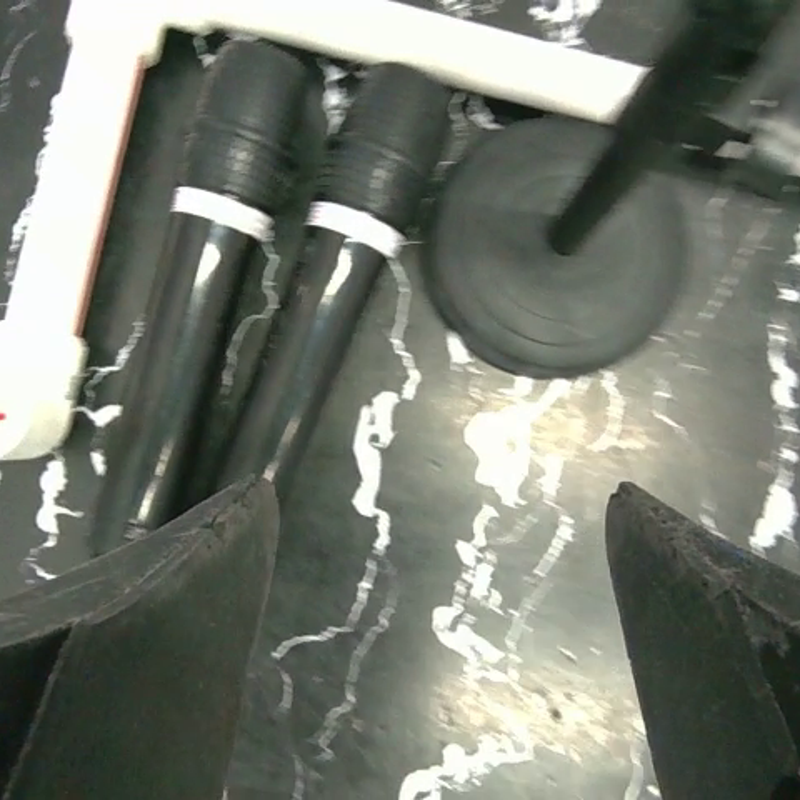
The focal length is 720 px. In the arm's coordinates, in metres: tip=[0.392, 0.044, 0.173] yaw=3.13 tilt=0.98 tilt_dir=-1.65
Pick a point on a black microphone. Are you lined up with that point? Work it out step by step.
Black microphone: pixel (387, 145)
Spot straight below the gripper: (410, 486)
Gap right in the picture ≈ -0.010 m
Gap up in the picture ≈ 0.129 m
Picture right, in the arm's axes = (cos(yaw), sin(yaw)) = (cos(3.13), sin(3.13)) = (-1.000, 0.012)
Picture up, in the arm's axes = (-sin(yaw), cos(yaw)) = (-0.012, -1.000)
Move = gap right × picture right + gap up × picture up = -0.010 × (-1.000, 0.012) + 0.129 × (-0.012, -1.000) = (0.008, -0.129) m
Target = tip + move = (0.392, 0.044) + (0.008, -0.129) = (0.400, -0.085) m
Distance to move = √(0.008² + (-0.129)²) = 0.129 m
Lined up (within 0.02 m)? 0.129 ≥ 0.02, so no
